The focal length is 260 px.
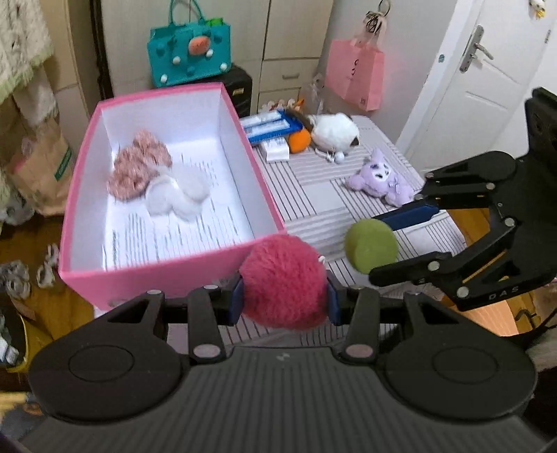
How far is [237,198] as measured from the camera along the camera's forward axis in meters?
0.36

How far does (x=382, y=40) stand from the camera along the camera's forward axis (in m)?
0.81

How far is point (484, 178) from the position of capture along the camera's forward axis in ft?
0.51

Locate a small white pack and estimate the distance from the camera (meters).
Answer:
[277,152], 0.408 meters

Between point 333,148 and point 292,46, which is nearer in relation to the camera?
point 333,148

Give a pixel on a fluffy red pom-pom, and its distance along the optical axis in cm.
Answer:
[284,281], 13.2 cm

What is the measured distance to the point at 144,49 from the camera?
0.75 m

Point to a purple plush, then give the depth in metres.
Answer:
(381, 179), 0.389 metres

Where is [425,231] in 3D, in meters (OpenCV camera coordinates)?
(0.237, 0.026, 0.380)

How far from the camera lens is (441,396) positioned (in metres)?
0.03

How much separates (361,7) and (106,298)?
1290 mm

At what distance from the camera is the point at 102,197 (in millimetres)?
291

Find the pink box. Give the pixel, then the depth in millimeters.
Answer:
(167, 270), 187 millimeters

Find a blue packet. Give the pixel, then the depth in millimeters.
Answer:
(270, 124), 419 millimeters

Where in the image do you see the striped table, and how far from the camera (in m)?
[324, 195], 0.390 m

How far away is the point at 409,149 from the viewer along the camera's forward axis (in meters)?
1.01

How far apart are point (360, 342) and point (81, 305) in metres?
1.12

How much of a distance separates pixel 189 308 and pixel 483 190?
0.656 feet

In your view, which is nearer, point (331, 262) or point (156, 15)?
point (331, 262)

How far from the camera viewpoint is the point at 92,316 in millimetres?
751

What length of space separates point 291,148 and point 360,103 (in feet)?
2.31

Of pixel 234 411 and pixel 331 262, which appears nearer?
pixel 234 411

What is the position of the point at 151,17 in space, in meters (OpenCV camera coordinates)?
(-0.476, -0.727, 0.657)
